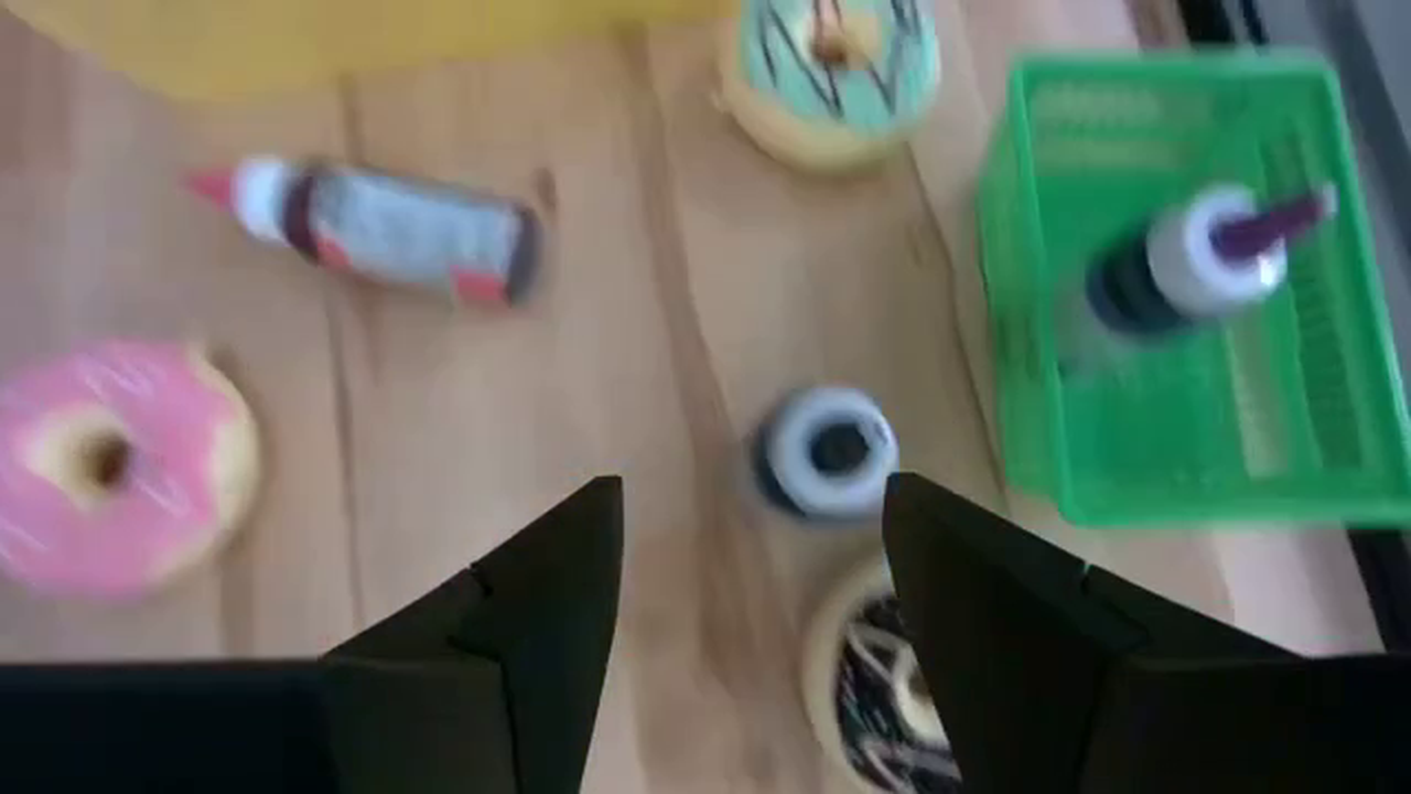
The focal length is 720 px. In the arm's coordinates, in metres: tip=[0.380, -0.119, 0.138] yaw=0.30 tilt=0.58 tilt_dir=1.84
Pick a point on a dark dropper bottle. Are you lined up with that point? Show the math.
Dark dropper bottle: at (1202, 252)
Spot straight below the gripper: (724, 532)
Error right in the image ≈ 0.117 m
Error up in the image ≈ 0.067 m
Image right, in the arm's axes = (cos(yaw), sin(yaw)) = (cos(0.30), sin(0.30)) = (0.955, 0.296)
Image up, in the arm's axes = (-sin(yaw), cos(yaw)) = (-0.296, 0.955)
Move = error right × image right + error up × image up = 0.117 × (0.955, 0.296) + 0.067 × (-0.296, 0.955) = (0.092, 0.099) m
Target = tip + move = (0.380, -0.119) + (0.092, 0.099) = (0.472, -0.020) m
Length of the move = √(0.092² + 0.099²) = 0.135 m
Lined up (within 0.02 m)? 0.135 ≥ 0.02, so no
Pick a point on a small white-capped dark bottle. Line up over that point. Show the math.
Small white-capped dark bottle: at (827, 451)
Spot straight below the gripper: (724, 532)
Error right in the image ≈ 0.020 m
Error up in the image ≈ 0.016 m
Image right, in the arm's axes = (cos(yaw), sin(yaw)) = (cos(0.30), sin(0.30)) = (0.955, 0.296)
Image up, in the arm's axes = (-sin(yaw), cos(yaw)) = (-0.296, 0.955)
Move = error right × image right + error up × image up = 0.020 × (0.955, 0.296) + 0.016 × (-0.296, 0.955) = (0.014, 0.021) m
Target = tip + move = (0.380, -0.119) + (0.014, 0.021) = (0.394, -0.098) m
Length of the move = √(0.014² + 0.021²) = 0.025 m
Lined up before moving (within 0.02 m)? 0.025 ≥ 0.02, so no
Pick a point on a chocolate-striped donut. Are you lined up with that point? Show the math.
Chocolate-striped donut: at (887, 684)
Spot straight below the gripper: (724, 532)
Error right in the image ≈ 0.049 m
Error up in the image ≈ -0.047 m
Image right, in the arm's axes = (cos(yaw), sin(yaw)) = (cos(0.30), sin(0.30)) = (0.955, 0.296)
Image up, in the arm's axes = (-sin(yaw), cos(yaw)) = (-0.296, 0.955)
Move = error right × image right + error up × image up = 0.049 × (0.955, 0.296) + (-0.047) × (-0.296, 0.955) = (0.061, -0.030) m
Target = tip + move = (0.380, -0.119) + (0.061, -0.030) = (0.441, -0.149) m
Length of the move = √(0.061² + (-0.030)²) = 0.068 m
Lined up (within 0.02 m)? 0.068 ≥ 0.02, so no
